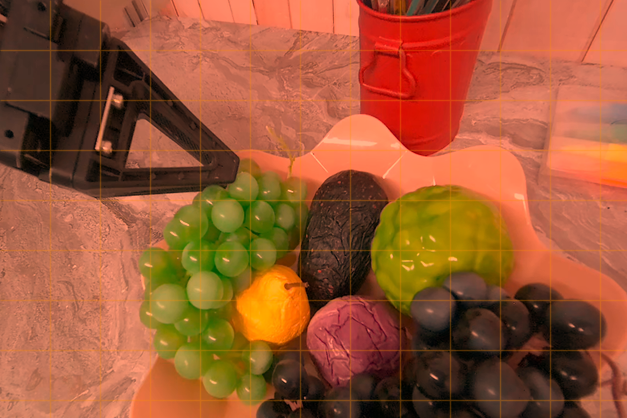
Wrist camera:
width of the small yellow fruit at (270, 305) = 4.5 cm
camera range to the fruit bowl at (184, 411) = 17.9 cm
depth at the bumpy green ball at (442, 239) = 15.6 cm
